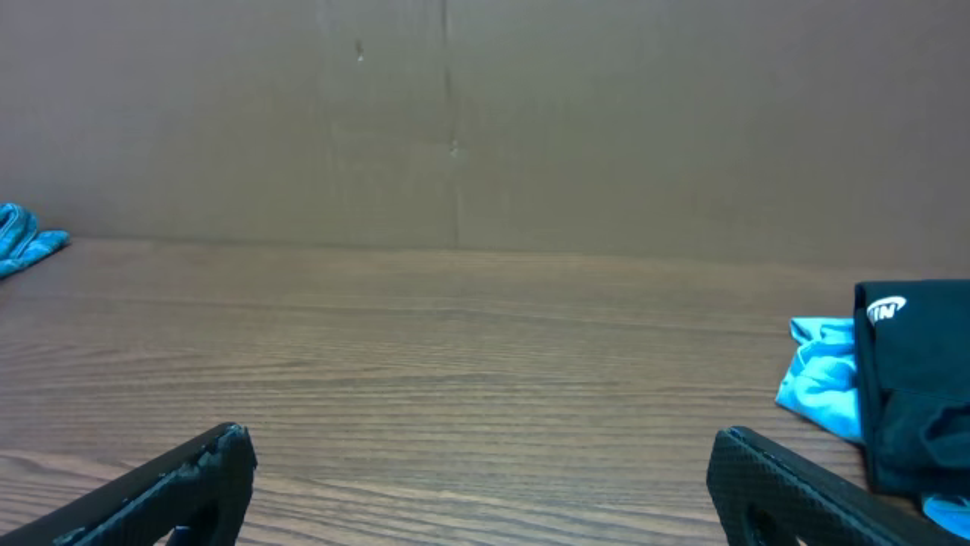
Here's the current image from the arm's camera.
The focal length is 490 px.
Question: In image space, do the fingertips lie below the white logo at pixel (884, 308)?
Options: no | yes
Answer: yes

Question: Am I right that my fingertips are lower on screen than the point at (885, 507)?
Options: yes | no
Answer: no

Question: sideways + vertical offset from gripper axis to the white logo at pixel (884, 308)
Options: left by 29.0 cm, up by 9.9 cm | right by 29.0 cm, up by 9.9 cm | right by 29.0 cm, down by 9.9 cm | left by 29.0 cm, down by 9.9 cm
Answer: right by 29.0 cm, down by 9.9 cm

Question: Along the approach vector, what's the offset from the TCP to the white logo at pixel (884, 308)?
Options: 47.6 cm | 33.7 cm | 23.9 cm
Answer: 23.9 cm

